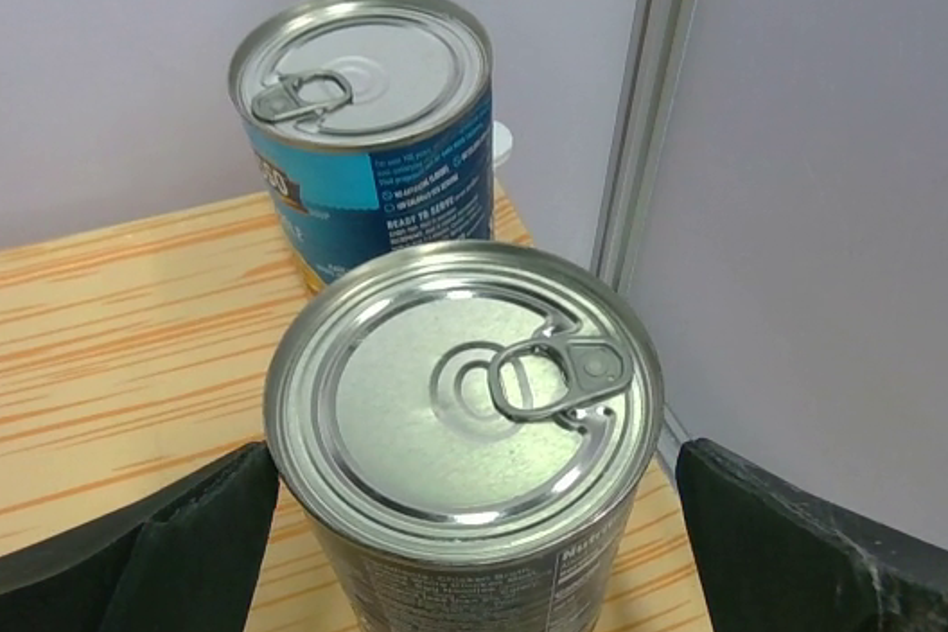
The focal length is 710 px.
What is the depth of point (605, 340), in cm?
15.4
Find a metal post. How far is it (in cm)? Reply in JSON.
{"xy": [647, 106], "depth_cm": 55.9}
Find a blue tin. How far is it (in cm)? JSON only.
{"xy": [365, 124], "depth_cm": 22.2}
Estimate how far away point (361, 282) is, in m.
0.165
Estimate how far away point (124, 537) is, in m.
0.092
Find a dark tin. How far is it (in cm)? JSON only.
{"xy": [464, 403], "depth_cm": 14.7}
